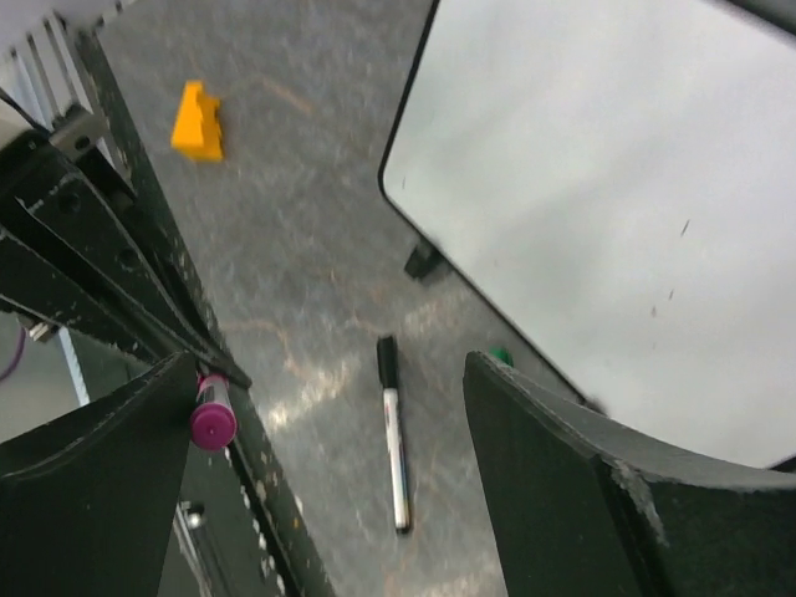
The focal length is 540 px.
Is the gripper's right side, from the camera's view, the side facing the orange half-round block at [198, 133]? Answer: no
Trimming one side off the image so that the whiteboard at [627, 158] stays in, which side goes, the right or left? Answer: left
